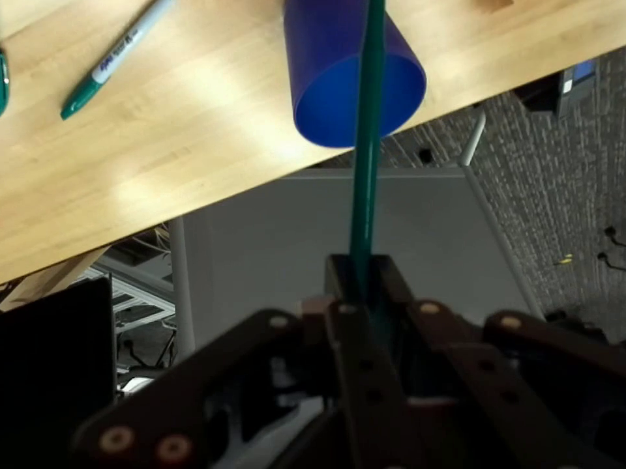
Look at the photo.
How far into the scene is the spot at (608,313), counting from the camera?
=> It's about 519.9 cm away.
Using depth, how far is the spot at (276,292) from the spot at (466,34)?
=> They're about 112.9 cm apart.
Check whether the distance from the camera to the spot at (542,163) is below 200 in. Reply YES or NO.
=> YES
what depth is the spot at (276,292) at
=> 144.2 cm.
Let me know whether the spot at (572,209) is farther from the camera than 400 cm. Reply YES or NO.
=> NO
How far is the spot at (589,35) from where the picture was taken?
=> Approximately 42.0 cm.
